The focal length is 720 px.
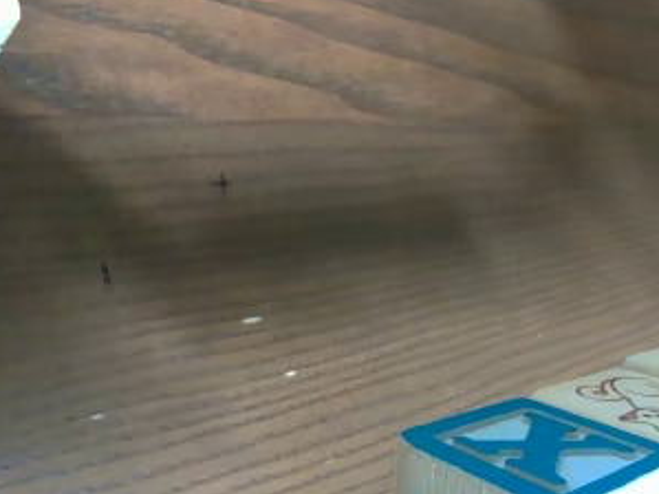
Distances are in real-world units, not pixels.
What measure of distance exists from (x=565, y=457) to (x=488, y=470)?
13mm

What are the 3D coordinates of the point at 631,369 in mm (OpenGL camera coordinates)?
(60, -24, -137)

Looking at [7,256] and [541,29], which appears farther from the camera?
[541,29]

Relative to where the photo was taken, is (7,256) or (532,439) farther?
(7,256)

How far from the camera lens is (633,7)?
1.080 ft

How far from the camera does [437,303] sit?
225mm

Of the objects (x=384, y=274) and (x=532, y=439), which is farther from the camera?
(x=384, y=274)

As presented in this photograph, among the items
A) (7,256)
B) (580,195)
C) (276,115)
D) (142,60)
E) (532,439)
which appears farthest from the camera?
(580,195)

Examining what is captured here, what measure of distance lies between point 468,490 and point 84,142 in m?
0.12

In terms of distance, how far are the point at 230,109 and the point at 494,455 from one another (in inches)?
4.95

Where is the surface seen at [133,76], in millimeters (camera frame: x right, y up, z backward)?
(-46, 40, -177)

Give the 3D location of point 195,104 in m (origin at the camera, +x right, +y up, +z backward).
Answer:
(-0.033, 0.035, -0.185)

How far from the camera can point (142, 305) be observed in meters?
0.17

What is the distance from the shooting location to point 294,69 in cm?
20.6

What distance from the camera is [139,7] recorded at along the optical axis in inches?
7.12

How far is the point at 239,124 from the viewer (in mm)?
192

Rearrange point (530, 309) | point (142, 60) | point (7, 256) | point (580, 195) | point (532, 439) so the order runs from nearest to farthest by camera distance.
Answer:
point (532, 439) → point (7, 256) → point (142, 60) → point (530, 309) → point (580, 195)

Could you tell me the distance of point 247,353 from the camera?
0.18m

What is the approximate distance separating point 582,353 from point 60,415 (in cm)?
19.1

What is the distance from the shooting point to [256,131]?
7.67 inches

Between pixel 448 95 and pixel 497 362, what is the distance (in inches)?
3.60

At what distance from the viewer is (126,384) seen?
0.535 ft

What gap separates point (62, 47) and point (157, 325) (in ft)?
0.22
